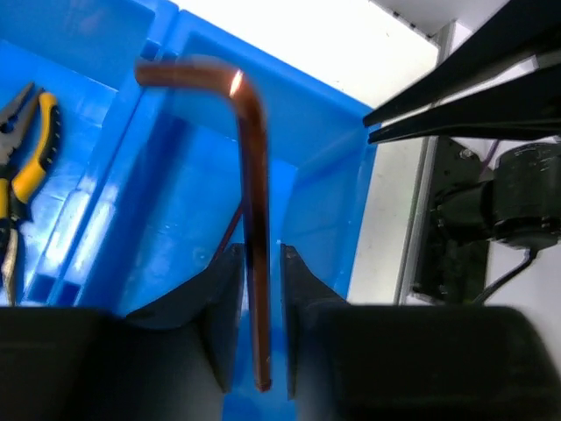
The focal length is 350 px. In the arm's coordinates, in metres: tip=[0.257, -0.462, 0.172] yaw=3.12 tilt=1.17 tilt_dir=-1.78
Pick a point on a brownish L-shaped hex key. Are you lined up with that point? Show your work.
Brownish L-shaped hex key: at (254, 145)
Going straight down, the gripper lands at: (259, 253)
Error right in the picture ≈ -0.014 m
Error up in the picture ≈ 0.036 m
Picture right, in the arm's axes = (cos(yaw), sin(yaw)) = (cos(3.12), sin(3.12)) = (-1.000, 0.022)
Picture up, in the arm's axes = (-sin(yaw), cos(yaw)) = (-0.022, -1.000)
Move = error right × picture right + error up × picture up = -0.014 × (-1.000, 0.022) + 0.036 × (-0.022, -1.000) = (0.013, -0.036) m
New position = tip + move = (0.257, -0.462) + (0.013, -0.036) = (0.270, -0.498) m
Length of the move = √(0.013² + (-0.036)²) = 0.038 m
Lined up (within 0.02 m)? 0.038 ≥ 0.02, so no
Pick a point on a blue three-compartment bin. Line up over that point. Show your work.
Blue three-compartment bin: at (117, 164)
Going straight down, the gripper lands at: (259, 253)
Error right in the picture ≈ -0.063 m
Error up in the picture ≈ 0.047 m
Picture right, in the arm's axes = (cos(yaw), sin(yaw)) = (cos(3.12), sin(3.12)) = (-1.000, 0.022)
Picture up, in the arm's axes = (-sin(yaw), cos(yaw)) = (-0.022, -1.000)
Move = error right × picture right + error up × picture up = -0.063 × (-1.000, 0.022) + 0.047 × (-0.022, -1.000) = (0.062, -0.048) m
New position = tip + move = (0.257, -0.462) + (0.062, -0.048) = (0.319, -0.510) m
Length of the move = √(0.062² + (-0.048)²) = 0.078 m
Lined up before moving (within 0.02 m)? 0.078 ≥ 0.02, so no
